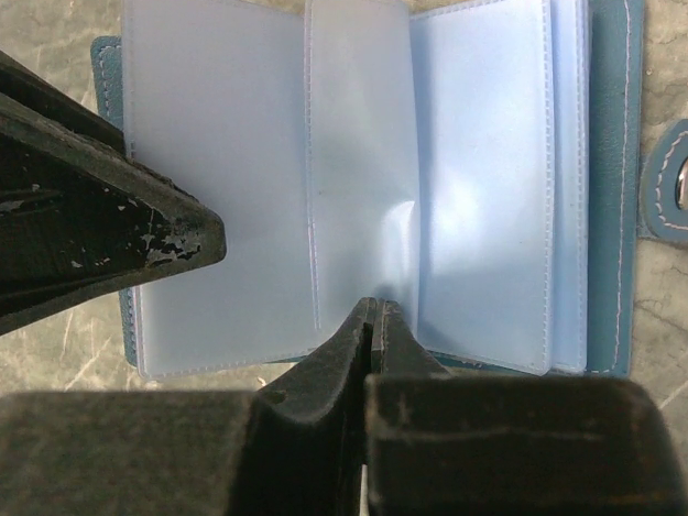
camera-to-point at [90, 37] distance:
0.198 m
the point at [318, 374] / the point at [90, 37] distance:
0.181 m
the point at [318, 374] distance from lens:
0.088 m
